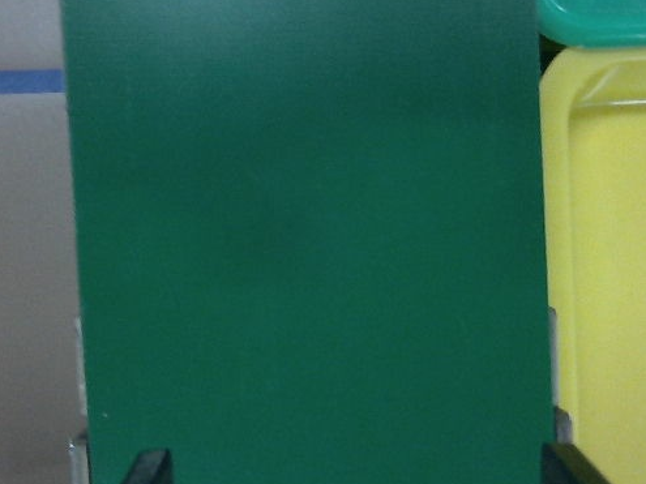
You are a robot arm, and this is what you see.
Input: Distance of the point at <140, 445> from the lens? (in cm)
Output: Roughly 19.4 centimetres.
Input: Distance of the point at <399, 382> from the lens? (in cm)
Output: Roughly 19.7 centimetres.
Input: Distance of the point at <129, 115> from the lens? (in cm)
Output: Roughly 19.0 centimetres.
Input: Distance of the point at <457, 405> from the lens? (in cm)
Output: Roughly 19.8 centimetres.
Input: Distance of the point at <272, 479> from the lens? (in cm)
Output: Roughly 19.7 centimetres.
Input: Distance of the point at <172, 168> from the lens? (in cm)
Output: Roughly 19.1 centimetres.
